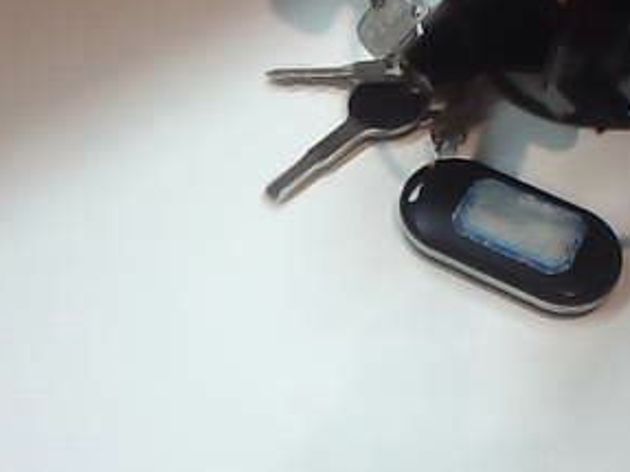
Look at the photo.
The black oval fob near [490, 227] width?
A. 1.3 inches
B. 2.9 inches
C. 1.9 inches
A
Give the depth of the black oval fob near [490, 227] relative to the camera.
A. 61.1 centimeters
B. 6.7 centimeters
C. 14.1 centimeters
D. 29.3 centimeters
D
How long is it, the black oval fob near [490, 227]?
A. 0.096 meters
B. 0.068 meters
B
